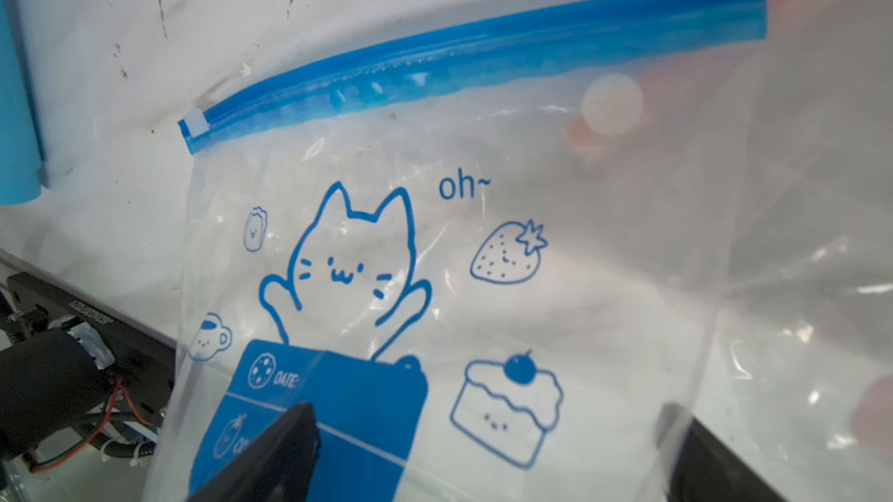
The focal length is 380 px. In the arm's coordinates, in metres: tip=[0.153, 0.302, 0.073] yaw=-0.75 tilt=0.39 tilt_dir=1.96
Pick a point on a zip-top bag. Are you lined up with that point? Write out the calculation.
Zip-top bag: pixel (482, 270)
Where the gripper would land: (529, 330)
Offset right in the image ≈ -0.019 m
Offset up in the image ≈ 0.017 m
Image right, in the arm's axes = (cos(yaw), sin(yaw)) = (cos(-0.75), sin(-0.75)) = (0.732, -0.682)
Image up, in the arm's axes = (-sin(yaw), cos(yaw)) = (0.682, 0.732)
Move = offset right * image right + offset up * image up = -0.019 * (0.732, -0.682) + 0.017 * (0.682, 0.732) = (-0.002, 0.025) m
Goal = tip + move = (0.153, 0.302) + (-0.002, 0.025) = (0.151, 0.327) m
Length of the move = sqrt((-0.002)^2 + 0.025^2) = 0.025 m
Lined up (within 0.02 m)? 0.025 >= 0.02, so no
